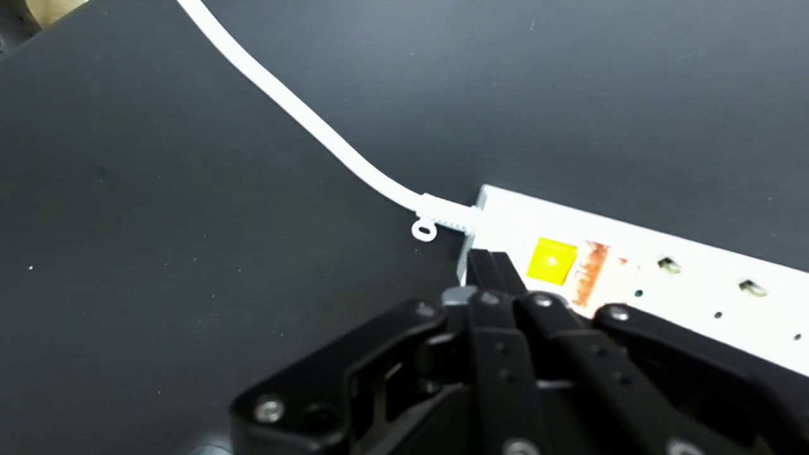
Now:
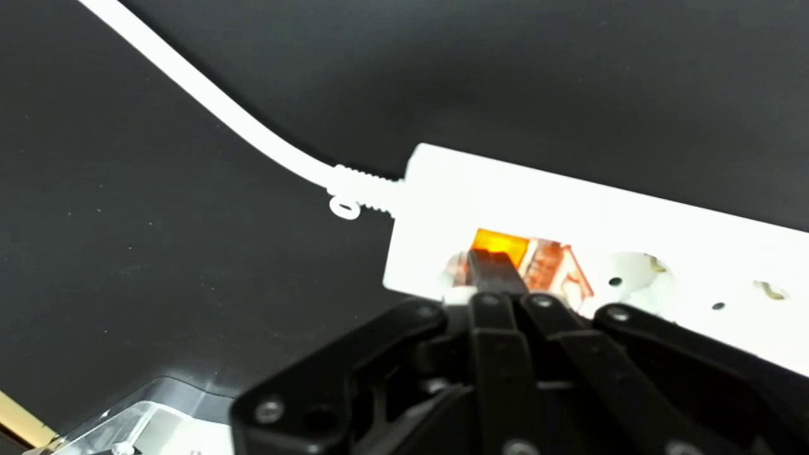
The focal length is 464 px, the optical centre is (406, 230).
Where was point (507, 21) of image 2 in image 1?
[546, 102]
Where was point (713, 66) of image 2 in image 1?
[686, 131]
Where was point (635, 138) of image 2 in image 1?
[640, 184]
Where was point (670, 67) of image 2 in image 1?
[658, 132]
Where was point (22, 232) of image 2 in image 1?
[118, 283]
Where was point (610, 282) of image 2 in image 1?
[639, 297]
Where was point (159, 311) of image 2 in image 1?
[227, 362]
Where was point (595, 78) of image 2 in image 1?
[608, 140]
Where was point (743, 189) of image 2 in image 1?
[723, 221]
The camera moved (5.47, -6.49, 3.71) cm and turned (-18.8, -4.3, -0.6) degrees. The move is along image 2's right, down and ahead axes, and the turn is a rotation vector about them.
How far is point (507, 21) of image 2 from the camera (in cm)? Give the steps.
Same point in image 1: (546, 102)
Lens distortion: small
With the camera's turn undone = (546, 102) rotated by (18.8, 4.3, 0.6) degrees = (615, -91)
Parallax in y = -91 - 21 = -112 px
Pixels from centre = -91 - 230 = -321 px
Depth = (focal length · move down - pixels from centre · move ahead) / parallax = (464 · (-6.49) - (-321) · 3.71) / (-112) = (-3011.36 - (-1190.91)) / (-112) = -1820.45 / (-112) = 16.3 cm
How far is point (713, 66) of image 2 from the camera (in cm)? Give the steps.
Same point in image 1: (686, 131)
Lens distortion: small
With the camera's turn undone = (686, 131) rotated by (18.8, 4.3, 0.6) degrees = (784, -55)
Parallax in y = -55 - 66 = -121 px
Pixels from centre = -55 - 230 = -285 px
Depth = (focal length · move down - pixels from centre · move ahead) / parallax = (464 · (-6.49) - (-285) · 3.71) / (-121) = (-3011.36 - (-1057.35)) / (-121) = -1954.01 / (-121) = 16.1 cm
